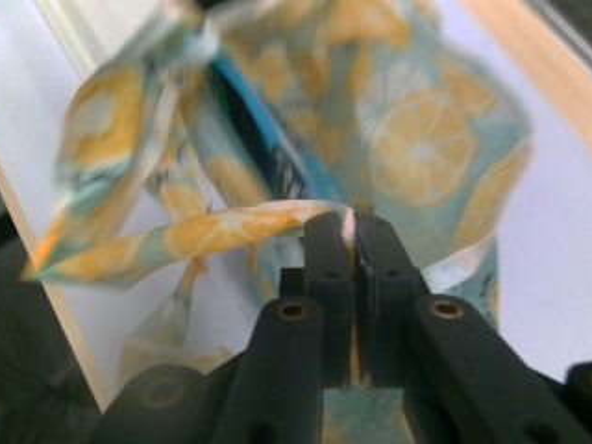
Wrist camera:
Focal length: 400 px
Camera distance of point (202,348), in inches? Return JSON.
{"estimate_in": 14.4}

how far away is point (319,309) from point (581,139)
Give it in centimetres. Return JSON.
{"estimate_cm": 42.3}

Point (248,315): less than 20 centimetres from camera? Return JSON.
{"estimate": false}

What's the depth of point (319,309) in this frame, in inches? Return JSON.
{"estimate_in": 2.8}

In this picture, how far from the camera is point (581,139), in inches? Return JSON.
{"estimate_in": 14.9}

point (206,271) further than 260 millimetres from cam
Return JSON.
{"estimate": true}

